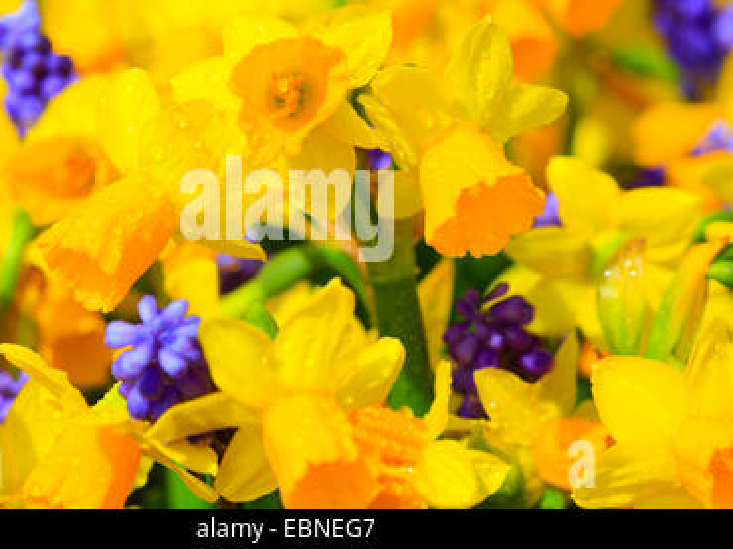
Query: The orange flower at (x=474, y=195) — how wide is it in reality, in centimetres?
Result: Close to 2.3 centimetres.
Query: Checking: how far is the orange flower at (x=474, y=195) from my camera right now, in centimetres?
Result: Its depth is about 39.7 centimetres.
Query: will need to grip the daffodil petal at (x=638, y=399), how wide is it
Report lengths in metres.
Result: About 0.019 metres across.
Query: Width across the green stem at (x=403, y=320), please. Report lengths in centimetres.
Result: 0.9 centimetres, roughly.
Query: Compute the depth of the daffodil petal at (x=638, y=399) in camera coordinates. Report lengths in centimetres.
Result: 39.2 centimetres or so.
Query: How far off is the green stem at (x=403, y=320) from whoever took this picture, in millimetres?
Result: Approximately 425 millimetres.
